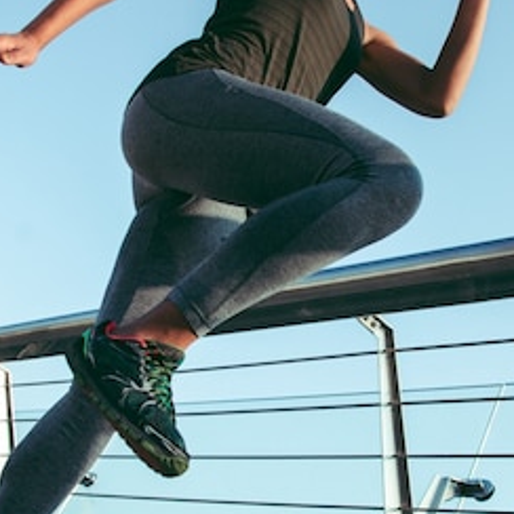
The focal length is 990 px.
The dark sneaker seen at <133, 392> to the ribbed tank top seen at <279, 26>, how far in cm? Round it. 67 centimetres
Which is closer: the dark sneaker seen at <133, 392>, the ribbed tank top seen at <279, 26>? the dark sneaker
